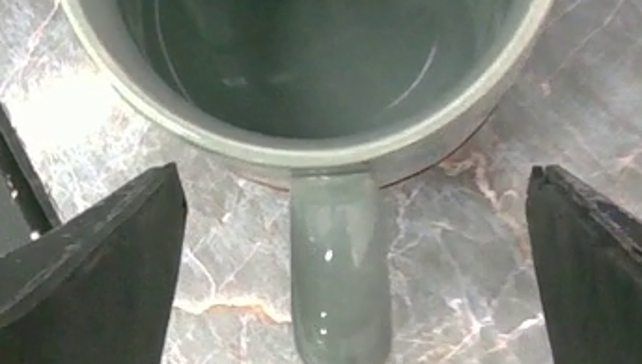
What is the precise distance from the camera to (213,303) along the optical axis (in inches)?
9.18

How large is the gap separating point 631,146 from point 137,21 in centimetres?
14.0

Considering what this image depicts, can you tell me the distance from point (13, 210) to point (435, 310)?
0.122m

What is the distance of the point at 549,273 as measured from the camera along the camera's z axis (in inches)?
5.27

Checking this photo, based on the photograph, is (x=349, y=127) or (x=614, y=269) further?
(x=349, y=127)

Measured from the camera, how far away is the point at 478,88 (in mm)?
129

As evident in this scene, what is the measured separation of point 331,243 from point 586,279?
44 millimetres

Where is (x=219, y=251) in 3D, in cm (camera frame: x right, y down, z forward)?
(-2.8, 1.9, 23.2)

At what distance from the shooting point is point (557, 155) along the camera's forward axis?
226 mm

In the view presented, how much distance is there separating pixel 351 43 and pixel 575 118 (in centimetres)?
6.7

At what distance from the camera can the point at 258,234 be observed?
0.759ft

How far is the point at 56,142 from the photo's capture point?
0.233 meters

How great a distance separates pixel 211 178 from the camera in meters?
0.232

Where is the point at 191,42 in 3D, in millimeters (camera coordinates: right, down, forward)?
(-34, -37, 210)

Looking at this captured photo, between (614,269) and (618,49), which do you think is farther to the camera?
(618,49)

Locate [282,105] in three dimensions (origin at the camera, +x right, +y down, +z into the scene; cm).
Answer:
(-1.0, -2.1, 22.2)

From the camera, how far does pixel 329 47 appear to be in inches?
8.71

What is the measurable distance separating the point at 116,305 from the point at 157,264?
0.066 ft

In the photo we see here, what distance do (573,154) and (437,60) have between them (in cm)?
4.8

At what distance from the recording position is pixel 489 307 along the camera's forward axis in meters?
0.229

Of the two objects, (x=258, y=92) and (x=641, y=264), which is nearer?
(x=641, y=264)
